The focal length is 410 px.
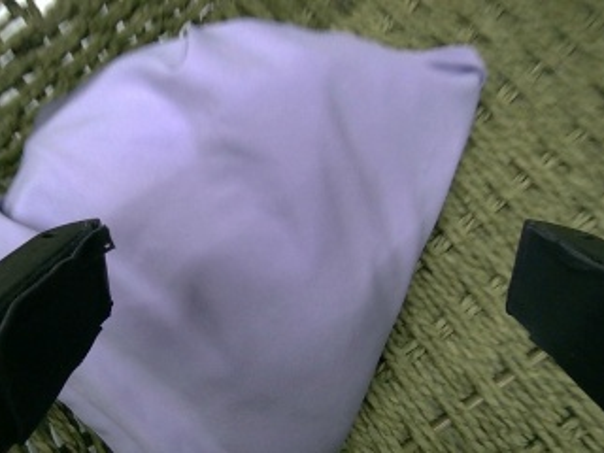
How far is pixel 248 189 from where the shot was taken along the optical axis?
112mm

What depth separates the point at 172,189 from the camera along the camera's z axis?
116 millimetres

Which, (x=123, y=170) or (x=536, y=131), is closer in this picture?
(x=123, y=170)

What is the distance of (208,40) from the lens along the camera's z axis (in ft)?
0.405

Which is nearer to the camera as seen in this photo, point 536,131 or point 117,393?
point 117,393

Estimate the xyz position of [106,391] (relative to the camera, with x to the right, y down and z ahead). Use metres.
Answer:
(-0.054, 0.046, 0.110)

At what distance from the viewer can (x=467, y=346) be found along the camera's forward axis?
14.2 centimetres

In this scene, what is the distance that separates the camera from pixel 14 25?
0.413 feet

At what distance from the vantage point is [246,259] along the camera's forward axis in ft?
0.356

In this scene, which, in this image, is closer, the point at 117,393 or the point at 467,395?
the point at 117,393

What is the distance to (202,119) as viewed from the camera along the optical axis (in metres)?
0.117

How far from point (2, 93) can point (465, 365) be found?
19.0 cm

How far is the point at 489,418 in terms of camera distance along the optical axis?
0.138 meters

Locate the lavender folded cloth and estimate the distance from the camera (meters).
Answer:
[255,227], 0.110 meters

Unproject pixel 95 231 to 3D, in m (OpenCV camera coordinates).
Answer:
(-0.042, 0.001, 0.081)

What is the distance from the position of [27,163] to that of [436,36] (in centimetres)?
15.5

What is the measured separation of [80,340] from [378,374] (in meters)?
0.104
